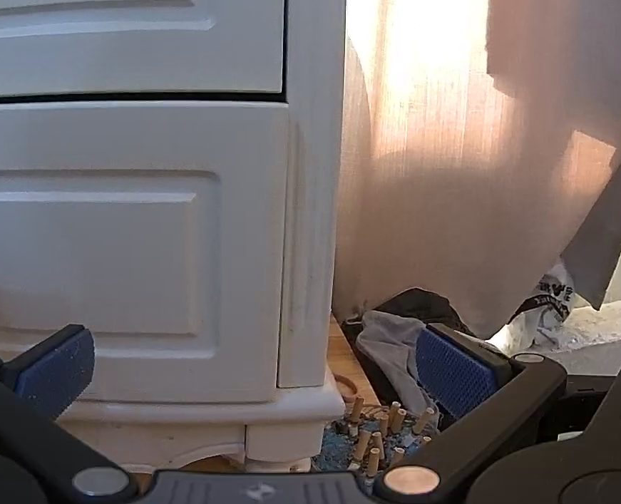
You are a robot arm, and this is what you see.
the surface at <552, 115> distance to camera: 788mm
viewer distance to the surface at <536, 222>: 864mm
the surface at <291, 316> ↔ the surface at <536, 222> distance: 667mm
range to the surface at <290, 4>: 278mm
